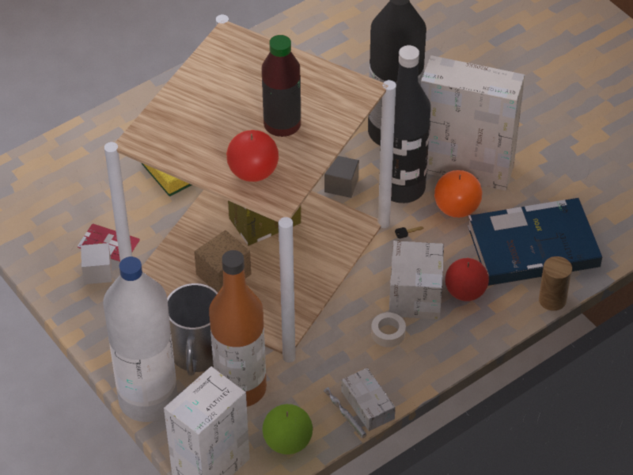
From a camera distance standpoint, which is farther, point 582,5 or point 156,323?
point 582,5

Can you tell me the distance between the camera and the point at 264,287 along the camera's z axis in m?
2.738

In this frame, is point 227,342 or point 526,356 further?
point 526,356

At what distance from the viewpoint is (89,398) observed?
3641mm

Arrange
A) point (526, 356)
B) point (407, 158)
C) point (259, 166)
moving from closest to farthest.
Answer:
point (259, 166), point (407, 158), point (526, 356)

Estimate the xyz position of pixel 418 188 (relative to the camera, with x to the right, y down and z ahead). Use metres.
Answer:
(0.163, -0.078, 2.840)

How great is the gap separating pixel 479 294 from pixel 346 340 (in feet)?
0.706

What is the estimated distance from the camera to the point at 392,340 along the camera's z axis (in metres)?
2.659

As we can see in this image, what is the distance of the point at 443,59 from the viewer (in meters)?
2.766

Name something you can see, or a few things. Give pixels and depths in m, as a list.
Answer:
- box [212,259]: 2.699 m

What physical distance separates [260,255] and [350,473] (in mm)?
880

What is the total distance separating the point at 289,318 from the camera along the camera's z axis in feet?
8.433

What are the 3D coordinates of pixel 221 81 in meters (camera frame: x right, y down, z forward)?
(-0.140, -0.229, 2.593)

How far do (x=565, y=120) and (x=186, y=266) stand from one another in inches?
27.50

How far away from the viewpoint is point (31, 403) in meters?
3.634

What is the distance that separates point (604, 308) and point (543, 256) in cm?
97.8

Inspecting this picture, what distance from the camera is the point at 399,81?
8.808 ft

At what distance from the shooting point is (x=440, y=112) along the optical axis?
9.114ft
